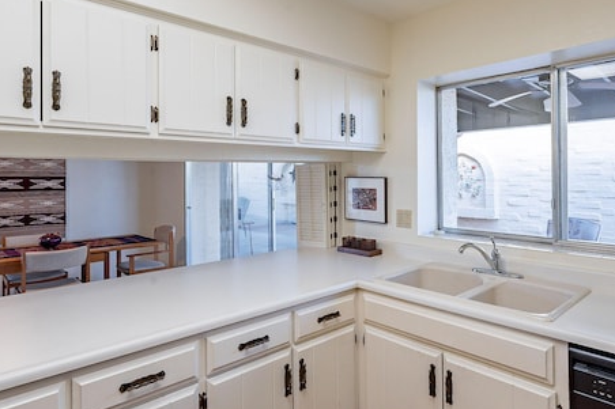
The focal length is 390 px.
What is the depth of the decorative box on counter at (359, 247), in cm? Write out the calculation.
Opposite edges: (337, 246), (381, 253)
True span ≈ 30.1 cm
Span in pixels = √((381 − 337)² + (253 − 246)²) = 45 px
Depth = focal length × true span / span in pixels = 390 × 30.1 / 45 = 260.9 cm
